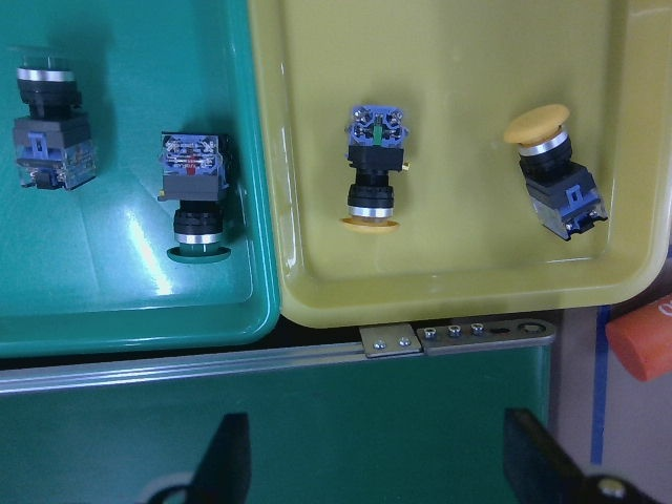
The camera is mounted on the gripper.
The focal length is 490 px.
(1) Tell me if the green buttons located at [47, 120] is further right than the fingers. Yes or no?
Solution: no
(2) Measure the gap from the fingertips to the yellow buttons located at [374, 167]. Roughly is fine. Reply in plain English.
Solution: The yellow buttons located at [374, 167] sits 17 cm from the gripper's fingertips.
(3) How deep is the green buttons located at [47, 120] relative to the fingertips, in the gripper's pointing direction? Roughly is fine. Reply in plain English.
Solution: The approach depth from the fingertips to the green buttons located at [47, 120] is about 12 cm.
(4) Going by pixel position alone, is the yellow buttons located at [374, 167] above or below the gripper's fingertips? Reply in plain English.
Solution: The yellow buttons located at [374, 167] appears above the gripper's fingertips in the photo.
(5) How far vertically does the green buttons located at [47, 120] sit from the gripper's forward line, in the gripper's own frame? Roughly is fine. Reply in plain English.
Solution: To bring the jaws onto the green buttons located at [47, 120] vertically in the wrist view, the gripper should travel 12 cm up.
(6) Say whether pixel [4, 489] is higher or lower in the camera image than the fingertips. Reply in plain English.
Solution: In the camera image, pixel [4, 489] appears lower than the fingertips.
